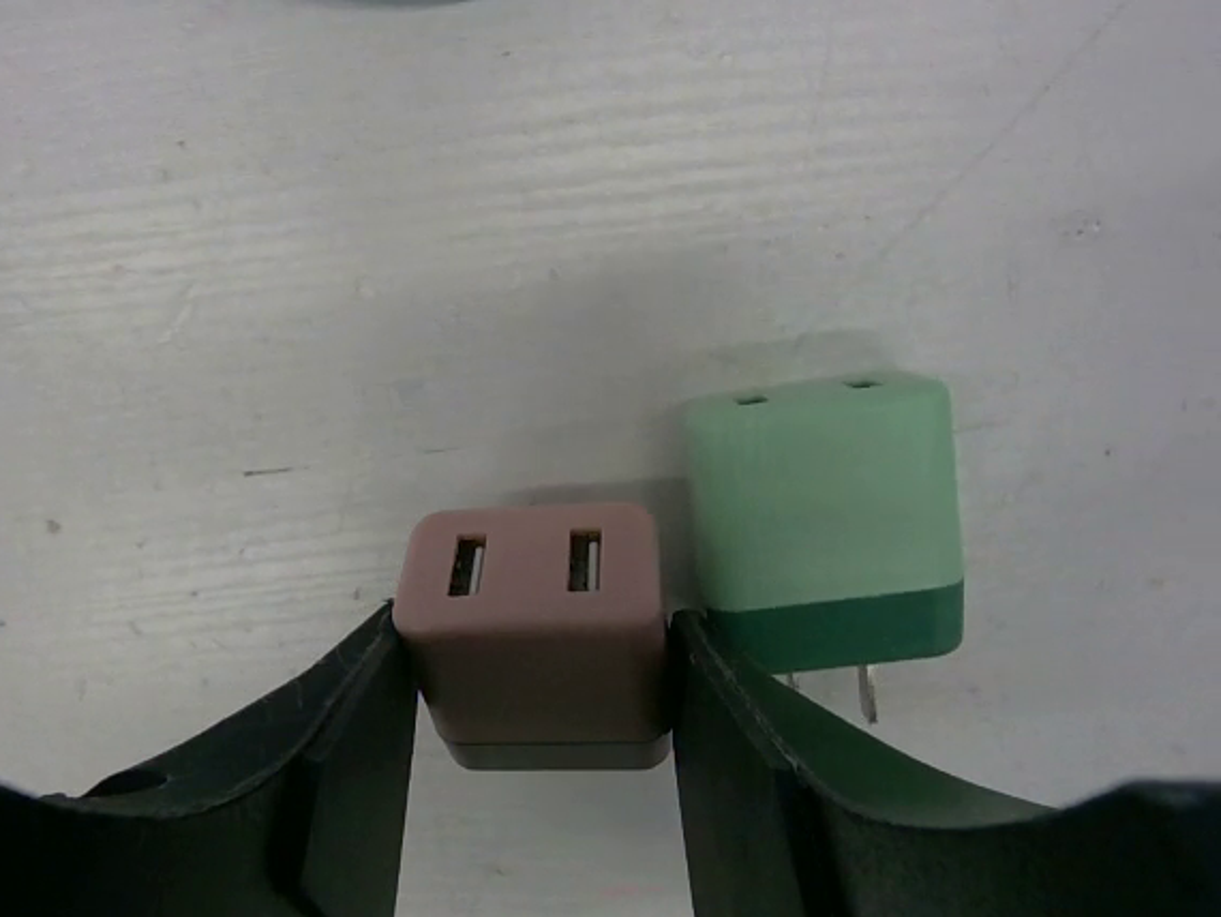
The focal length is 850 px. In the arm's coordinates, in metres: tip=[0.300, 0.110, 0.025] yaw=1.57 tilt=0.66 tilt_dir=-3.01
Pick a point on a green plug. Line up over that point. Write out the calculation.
Green plug: at (823, 483)
Going straight down, the gripper lands at: (544, 628)
Offset right in the picture ≈ 0.045 m
Offset up in the picture ≈ 0.028 m
Picture right, in the arm's axes = (cos(yaw), sin(yaw)) = (cos(1.57), sin(1.57)) = (0.001, 1.000)
Picture up, in the arm's axes = (-sin(yaw), cos(yaw)) = (-1.000, 0.001)
Move = offset right × picture right + offset up × picture up = 0.045 × (0.001, 1.000) + 0.028 × (-1.000, 0.001) = (-0.028, 0.045) m
Target = tip + move = (0.300, 0.110) + (-0.028, 0.045) = (0.272, 0.155) m
Length of the move = √((-0.028)² + 0.045²) = 0.053 m
Lined up before the move (within 0.02 m)? 0.053 ≥ 0.02, so no
